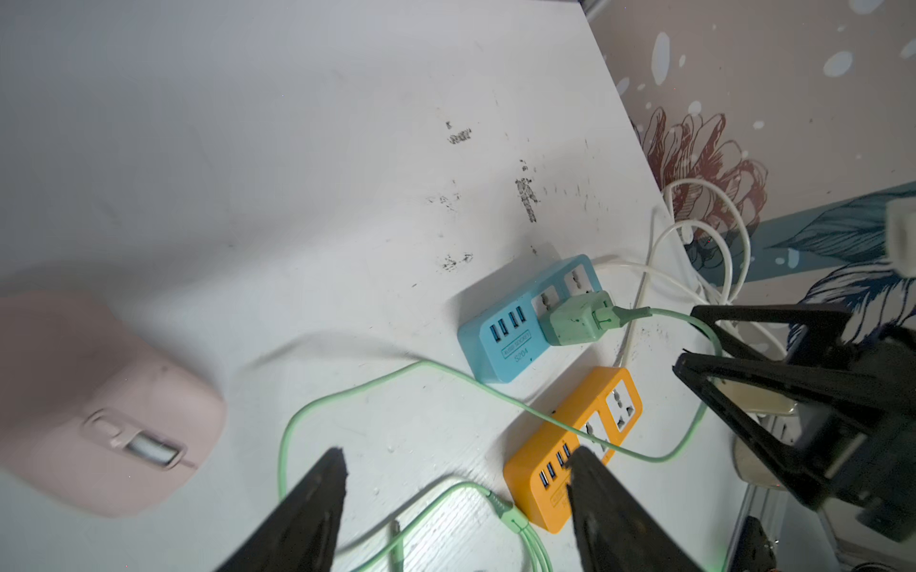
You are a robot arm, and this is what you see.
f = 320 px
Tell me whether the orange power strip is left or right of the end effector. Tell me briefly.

Right, no doubt.

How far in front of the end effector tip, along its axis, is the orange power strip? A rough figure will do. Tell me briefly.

15 cm from the fingertips.

